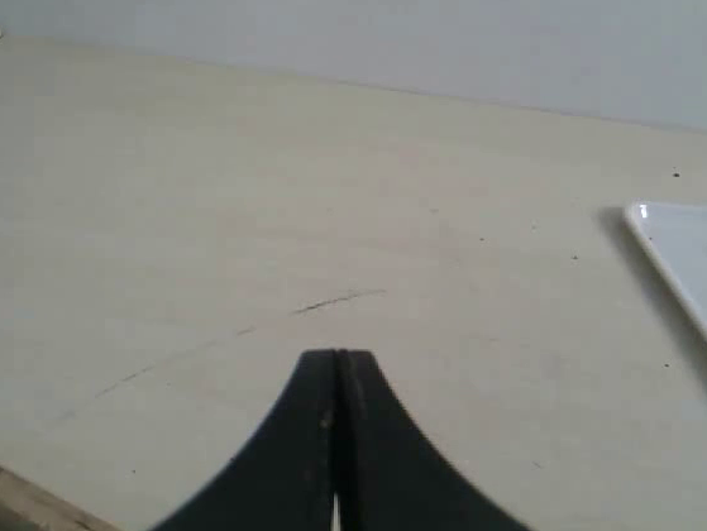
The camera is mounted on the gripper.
Which of the surface at [110, 476] and the surface at [399, 159] is the camera farther from? Return JSON. Answer: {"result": "surface at [399, 159]"}
Figure out whether the surface at [225, 306] or the surface at [359, 32] is nearer the camera. Return JSON. Answer: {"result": "surface at [225, 306]"}
Along the viewing direction, how far away is the surface at [644, 267]? Report lengths in cm. Return JSON. Answer: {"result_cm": 47.1}
Given 31 cm, is the surface at [234, 166] nearer the camera than that? Return JSON. Answer: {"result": false}
